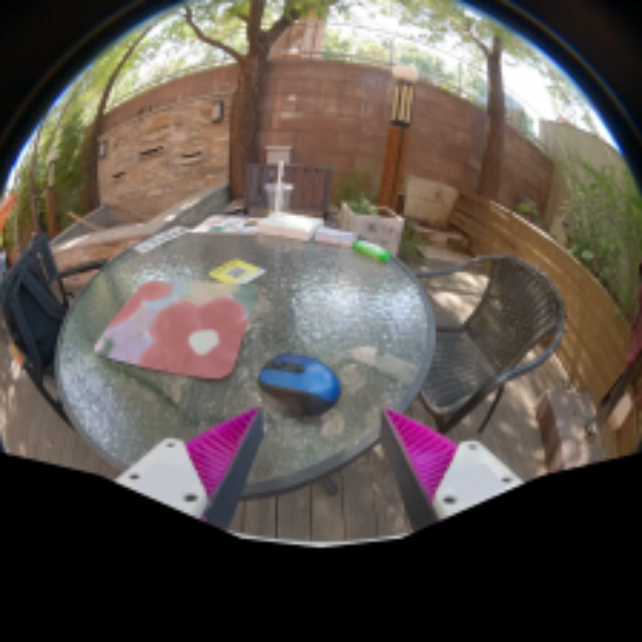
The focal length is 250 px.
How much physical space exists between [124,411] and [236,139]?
329.3 cm

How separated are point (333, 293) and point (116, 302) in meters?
0.429

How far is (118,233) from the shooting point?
1.425 m

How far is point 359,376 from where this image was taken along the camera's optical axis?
0.305 meters

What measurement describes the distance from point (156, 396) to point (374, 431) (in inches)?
9.96

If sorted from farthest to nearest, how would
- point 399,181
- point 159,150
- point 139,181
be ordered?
point 139,181, point 159,150, point 399,181

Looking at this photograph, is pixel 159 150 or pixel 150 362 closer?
pixel 150 362

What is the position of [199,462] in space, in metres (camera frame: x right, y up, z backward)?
(-0.054, -0.063, -0.087)

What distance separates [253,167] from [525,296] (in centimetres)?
143.9

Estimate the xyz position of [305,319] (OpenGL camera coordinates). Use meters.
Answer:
(-0.024, 0.001, -0.379)

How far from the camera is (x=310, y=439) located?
0.769ft

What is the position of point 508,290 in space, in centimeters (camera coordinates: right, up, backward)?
(73.3, 11.5, -77.3)

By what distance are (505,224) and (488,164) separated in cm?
101.7

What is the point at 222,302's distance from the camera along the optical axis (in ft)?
1.274

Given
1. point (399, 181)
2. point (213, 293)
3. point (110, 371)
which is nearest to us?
point (110, 371)

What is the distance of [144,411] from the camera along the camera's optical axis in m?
0.221

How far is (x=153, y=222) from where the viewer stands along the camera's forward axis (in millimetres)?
1561

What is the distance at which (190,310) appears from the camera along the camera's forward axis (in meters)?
0.364

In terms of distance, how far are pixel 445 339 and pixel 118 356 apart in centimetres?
102.6

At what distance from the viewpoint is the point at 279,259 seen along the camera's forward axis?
20.59 inches

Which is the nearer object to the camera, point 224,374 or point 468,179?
point 224,374

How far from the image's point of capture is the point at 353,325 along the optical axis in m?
0.382

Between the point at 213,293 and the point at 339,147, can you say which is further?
the point at 339,147
